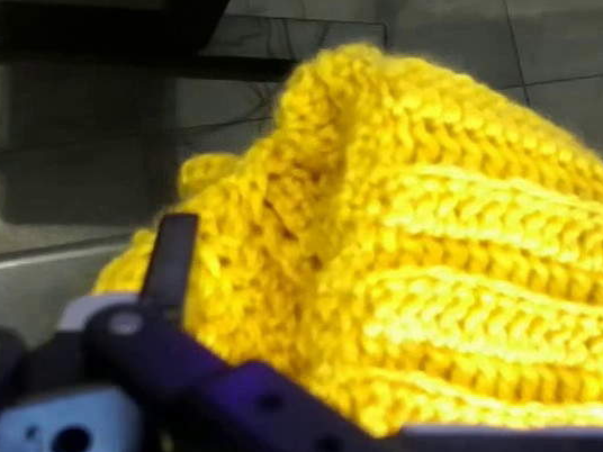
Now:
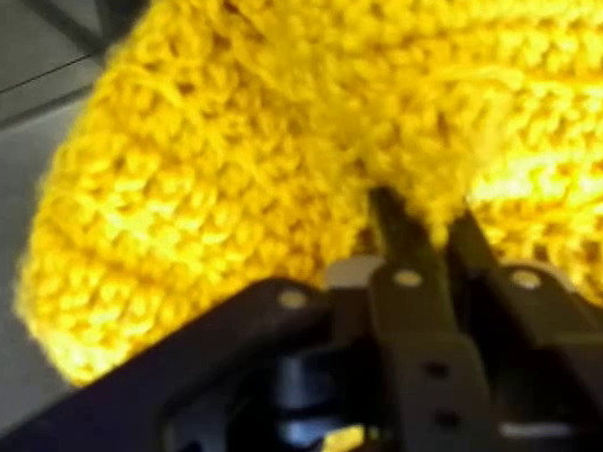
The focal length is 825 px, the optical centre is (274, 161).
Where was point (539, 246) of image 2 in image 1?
out of view
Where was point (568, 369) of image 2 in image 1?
on the gripper
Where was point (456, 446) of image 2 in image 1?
on the gripper
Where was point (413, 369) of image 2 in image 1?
on the gripper
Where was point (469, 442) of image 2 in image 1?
on the gripper
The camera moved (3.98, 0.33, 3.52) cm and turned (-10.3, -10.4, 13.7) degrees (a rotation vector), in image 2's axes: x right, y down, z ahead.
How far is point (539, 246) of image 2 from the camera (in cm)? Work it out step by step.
Same point in image 1: out of view, so can't triangulate
Depth ≈ 15.3 cm
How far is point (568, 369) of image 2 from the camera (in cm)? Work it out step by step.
Same point in image 1: it moves with the camera, so can't triangulate
Depth ≈ 9.9 cm
